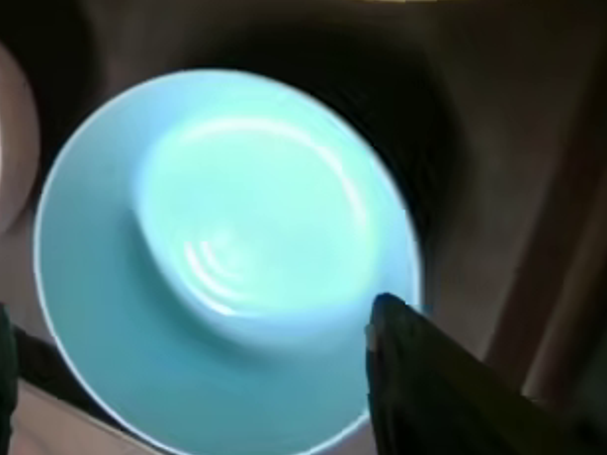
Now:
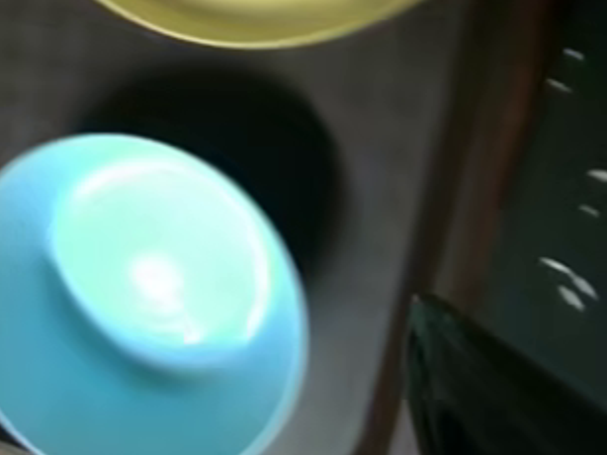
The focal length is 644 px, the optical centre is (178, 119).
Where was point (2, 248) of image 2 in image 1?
[86, 192]
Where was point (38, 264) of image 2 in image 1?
[122, 215]
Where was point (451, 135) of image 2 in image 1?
[595, 115]
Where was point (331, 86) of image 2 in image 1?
[460, 52]
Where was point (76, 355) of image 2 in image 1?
[150, 316]
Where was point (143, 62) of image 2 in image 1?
[257, 6]
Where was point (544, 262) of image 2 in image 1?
out of view
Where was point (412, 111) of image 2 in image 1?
[551, 86]
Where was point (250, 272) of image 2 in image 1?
[350, 245]
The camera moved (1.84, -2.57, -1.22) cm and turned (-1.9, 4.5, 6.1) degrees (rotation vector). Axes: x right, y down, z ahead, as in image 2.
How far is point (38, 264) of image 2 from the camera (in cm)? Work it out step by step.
In image 1: (122, 215)
Lens distortion: small
With the camera's turn undone = (122, 215) rotated by (1.9, -4.5, -6.1) degrees = (81, 202)
Parallax in y = 202 - 264 = -62 px
Pixels from centre = 202 - 119 = 83 px
Depth = (focal length · move down - pixels from centre · move ahead) / parallax = (644 · (-2.57) - 83 · (-1.22)) / (-62) = (-1655.08 - (-101.26)) / (-62) = -1553.82 / (-62) = 25.1 cm
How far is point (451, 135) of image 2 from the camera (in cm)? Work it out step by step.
In image 1: (595, 115)
Lens distortion: small
With the camera's turn undone = (595, 115) rotated by (1.9, -4.5, -6.1) degrees = (524, 55)
Parallax in y = 55 - 135 = -80 px
Pixels from centre = 55 - 119 = -64 px
Depth = (focal length · move down - pixels from centre · move ahead) / parallax = (644 · (-2.57) - (-64) · (-1.22)) / (-80) = (-1655.08 - 78.08) / (-80) = -1733.16 / (-80) = 21.7 cm
